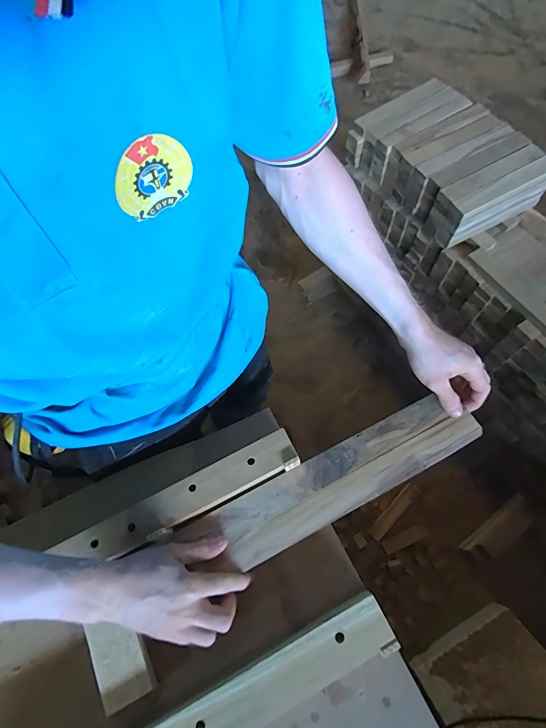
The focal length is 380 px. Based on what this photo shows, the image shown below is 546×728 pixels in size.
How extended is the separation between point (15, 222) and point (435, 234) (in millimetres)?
875

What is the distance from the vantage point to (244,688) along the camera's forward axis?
37.2cm

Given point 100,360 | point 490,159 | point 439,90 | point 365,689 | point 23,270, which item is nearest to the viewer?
point 23,270

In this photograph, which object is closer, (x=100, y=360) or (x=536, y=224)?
(x=100, y=360)

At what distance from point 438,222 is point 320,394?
2.360 ft

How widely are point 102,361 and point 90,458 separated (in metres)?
0.213

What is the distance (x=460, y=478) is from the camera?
3.983 feet

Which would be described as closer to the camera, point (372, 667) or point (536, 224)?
point (372, 667)

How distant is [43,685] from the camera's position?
1.362 ft

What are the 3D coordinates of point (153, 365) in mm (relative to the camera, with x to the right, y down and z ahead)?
(-125, 1, 397)

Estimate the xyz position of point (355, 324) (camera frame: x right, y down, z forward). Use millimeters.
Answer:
(328, -159, 1513)

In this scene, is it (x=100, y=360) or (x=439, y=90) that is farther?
(x=439, y=90)

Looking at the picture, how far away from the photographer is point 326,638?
1.260ft

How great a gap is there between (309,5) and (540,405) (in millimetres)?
910

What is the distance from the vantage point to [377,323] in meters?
1.368

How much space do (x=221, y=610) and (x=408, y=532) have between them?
954 mm

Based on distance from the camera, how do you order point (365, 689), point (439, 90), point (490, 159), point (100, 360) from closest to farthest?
point (100, 360) → point (365, 689) → point (490, 159) → point (439, 90)

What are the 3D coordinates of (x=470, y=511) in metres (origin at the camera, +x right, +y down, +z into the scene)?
(0.622, 0.466, 1.195)

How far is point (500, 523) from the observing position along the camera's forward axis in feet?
3.454

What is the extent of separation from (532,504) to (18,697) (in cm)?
119.9

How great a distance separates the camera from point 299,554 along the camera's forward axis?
45.7 centimetres

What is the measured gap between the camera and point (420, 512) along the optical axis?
3.960ft

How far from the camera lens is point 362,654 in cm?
37.6
